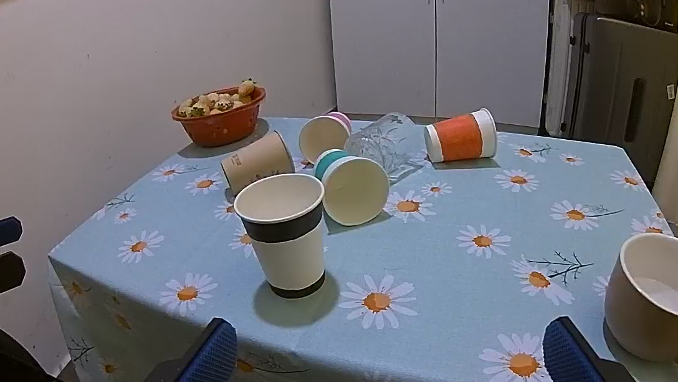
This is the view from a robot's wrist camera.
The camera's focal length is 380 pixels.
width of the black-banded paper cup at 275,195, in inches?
2.3 inches

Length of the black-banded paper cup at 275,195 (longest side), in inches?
4.1 inches

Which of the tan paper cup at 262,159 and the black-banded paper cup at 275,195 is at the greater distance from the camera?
the tan paper cup

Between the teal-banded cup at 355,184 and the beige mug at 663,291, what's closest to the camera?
the beige mug

